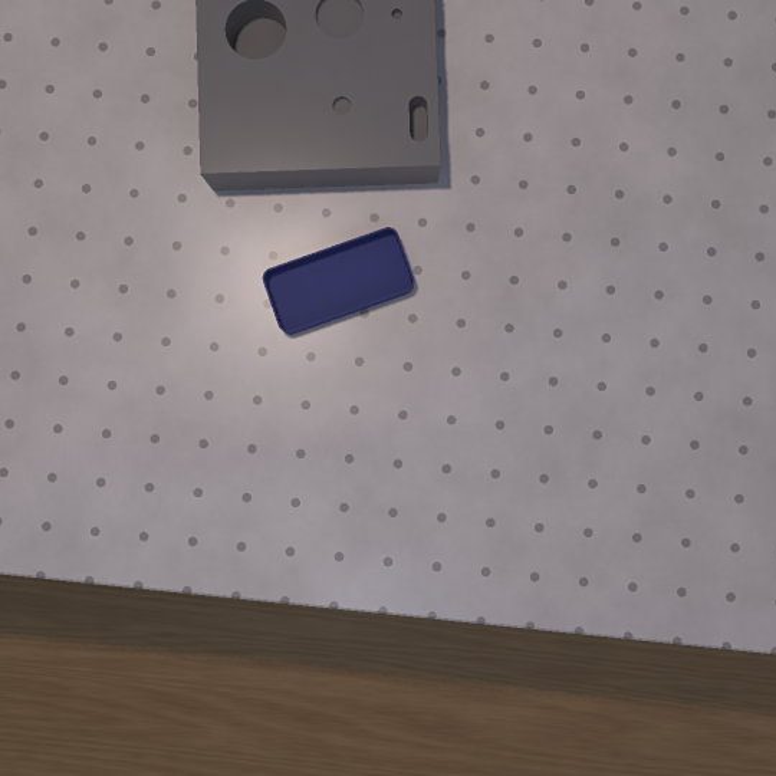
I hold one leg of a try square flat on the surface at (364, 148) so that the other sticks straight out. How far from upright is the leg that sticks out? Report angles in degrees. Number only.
0
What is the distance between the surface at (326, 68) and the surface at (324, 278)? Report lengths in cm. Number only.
14
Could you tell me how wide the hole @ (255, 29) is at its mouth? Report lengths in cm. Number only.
4
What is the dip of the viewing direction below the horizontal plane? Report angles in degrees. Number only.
88
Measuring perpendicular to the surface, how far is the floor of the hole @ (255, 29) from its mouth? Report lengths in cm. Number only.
3
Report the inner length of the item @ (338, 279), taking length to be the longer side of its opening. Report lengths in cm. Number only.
10
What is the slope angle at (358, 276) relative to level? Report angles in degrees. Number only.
0
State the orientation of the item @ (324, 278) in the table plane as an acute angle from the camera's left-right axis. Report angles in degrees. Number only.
19
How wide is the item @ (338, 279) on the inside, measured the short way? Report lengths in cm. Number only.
5
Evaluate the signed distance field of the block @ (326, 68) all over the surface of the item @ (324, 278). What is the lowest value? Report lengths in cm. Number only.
3
